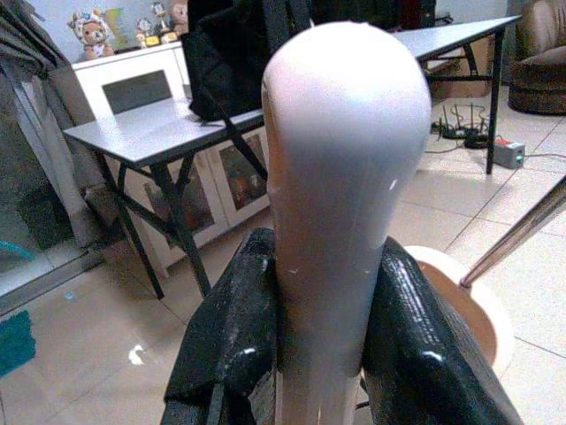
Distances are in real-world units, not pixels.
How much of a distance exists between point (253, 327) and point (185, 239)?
71.1 centimetres

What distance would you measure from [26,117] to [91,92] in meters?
0.350

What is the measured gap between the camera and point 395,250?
0.072m

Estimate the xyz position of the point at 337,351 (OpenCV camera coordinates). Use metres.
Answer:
(0.011, 0.029, 0.074)

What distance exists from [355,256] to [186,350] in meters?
0.033

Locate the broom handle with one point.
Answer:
(345, 177)

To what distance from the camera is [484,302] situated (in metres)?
0.498

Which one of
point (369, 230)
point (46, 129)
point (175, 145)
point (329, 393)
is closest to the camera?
point (369, 230)

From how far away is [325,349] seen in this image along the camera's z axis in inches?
2.90

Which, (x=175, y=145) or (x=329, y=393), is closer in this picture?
(x=329, y=393)

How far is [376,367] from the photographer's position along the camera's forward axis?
0.220 ft

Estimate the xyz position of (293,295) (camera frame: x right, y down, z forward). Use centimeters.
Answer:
(0.1, 1.6, 6.9)

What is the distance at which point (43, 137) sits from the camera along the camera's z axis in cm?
129.0

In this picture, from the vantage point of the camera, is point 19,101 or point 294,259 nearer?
point 294,259

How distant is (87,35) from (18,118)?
45.1 cm

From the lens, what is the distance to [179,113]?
91.1cm

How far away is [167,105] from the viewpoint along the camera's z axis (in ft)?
3.487

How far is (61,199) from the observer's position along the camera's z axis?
1375 millimetres
